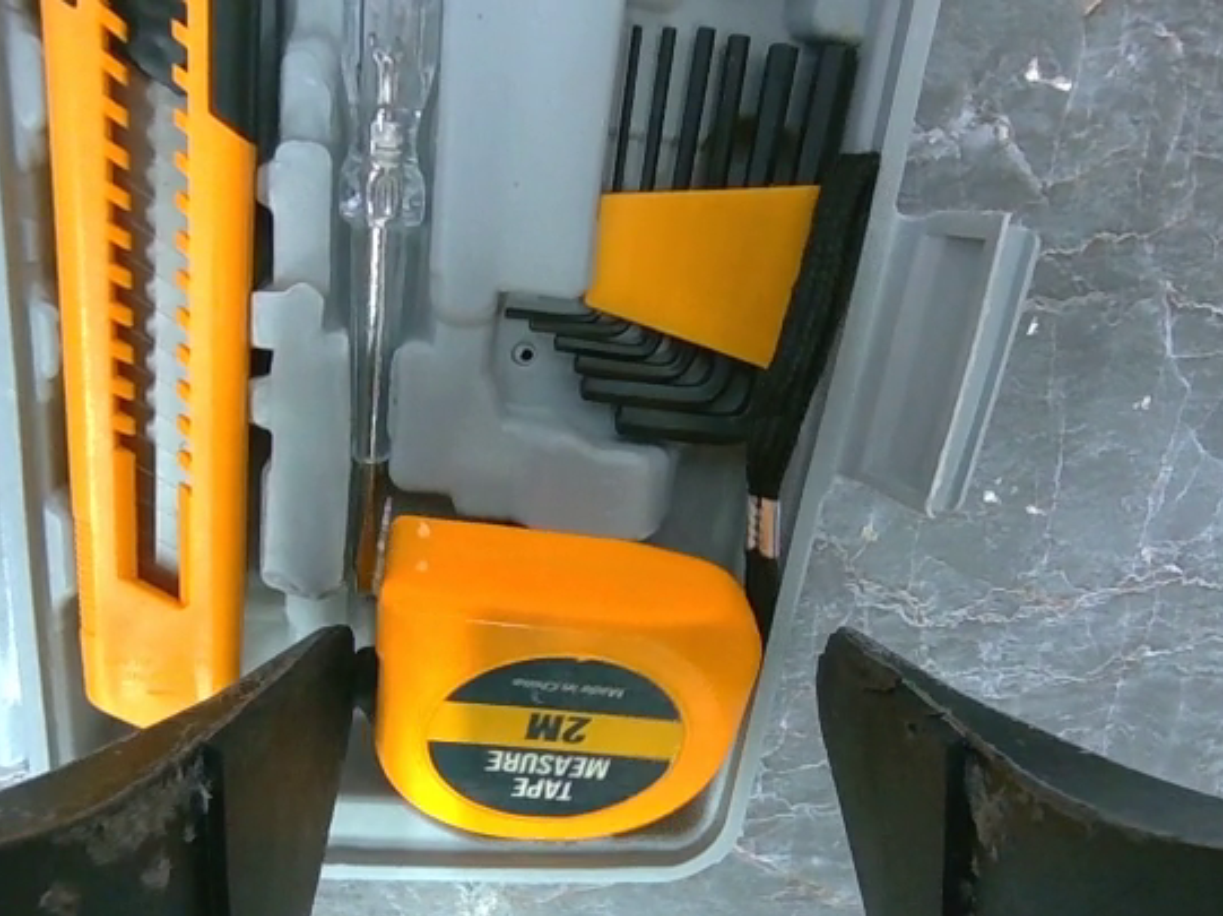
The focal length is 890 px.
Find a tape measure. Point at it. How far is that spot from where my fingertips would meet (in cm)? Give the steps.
Where the fingertips would meet: pixel (584, 651), depth ~ 14.9 cm
Tape measure: pixel (568, 677), depth ~ 13.1 cm
Ahead = object depth - fingertip depth = 13.1 - 14.9 = -1.8 cm
Right of the fingertips ~ -0.2 cm
Down from the fingertips ~ 0.2 cm
Total distance = sqrt(ahead**2 + right**2 + down**2) = sqrt((-1.8)**2 + (-0.2)**2 + 0.2**2) = 1.8 cm
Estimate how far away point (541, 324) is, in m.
0.133
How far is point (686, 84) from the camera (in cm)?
12.7
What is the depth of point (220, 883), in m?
0.097
